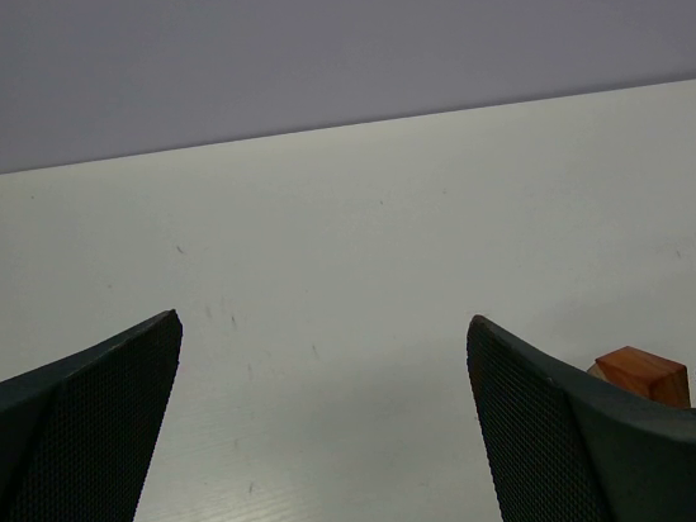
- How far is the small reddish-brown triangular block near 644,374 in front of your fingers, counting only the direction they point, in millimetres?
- Measured along the approach axis, the fingertips are short of the small reddish-brown triangular block near 644,374 by 62 millimetres.
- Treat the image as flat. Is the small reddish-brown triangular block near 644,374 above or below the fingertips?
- The small reddish-brown triangular block near 644,374 appears below the fingertips in the image.
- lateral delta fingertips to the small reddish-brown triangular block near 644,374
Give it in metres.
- For the fingers to line up with the small reddish-brown triangular block near 644,374, the hand should shift 0.19 metres to the right.
